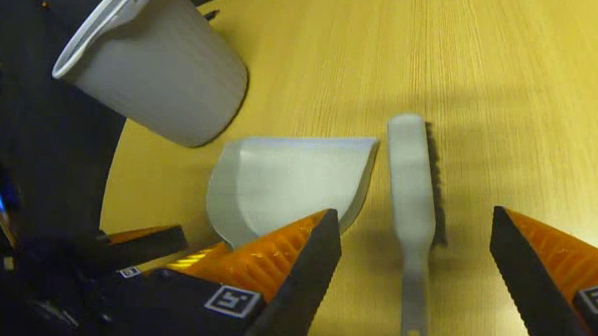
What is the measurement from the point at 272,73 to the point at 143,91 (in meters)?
0.20

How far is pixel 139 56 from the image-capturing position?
0.33 metres

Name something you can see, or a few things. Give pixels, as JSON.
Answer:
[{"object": "broom", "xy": [412, 201]}]

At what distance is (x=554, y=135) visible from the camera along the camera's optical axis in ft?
0.72

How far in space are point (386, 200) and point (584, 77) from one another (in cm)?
25.4

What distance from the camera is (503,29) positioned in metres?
0.28

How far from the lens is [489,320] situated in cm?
21.1

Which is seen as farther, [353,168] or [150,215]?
[150,215]

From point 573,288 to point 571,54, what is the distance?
0.31 metres

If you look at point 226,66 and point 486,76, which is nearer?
point 486,76

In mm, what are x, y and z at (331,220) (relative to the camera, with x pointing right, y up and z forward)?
(16, -32, 168)

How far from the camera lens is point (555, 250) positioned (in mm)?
90

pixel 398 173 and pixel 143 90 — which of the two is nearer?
pixel 398 173

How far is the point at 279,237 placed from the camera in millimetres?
143

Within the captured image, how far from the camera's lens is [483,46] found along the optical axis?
0.943ft

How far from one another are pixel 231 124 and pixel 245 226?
7.20 inches

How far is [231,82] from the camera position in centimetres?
45.4

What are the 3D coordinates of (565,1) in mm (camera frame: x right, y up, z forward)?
(321, 226, 237)
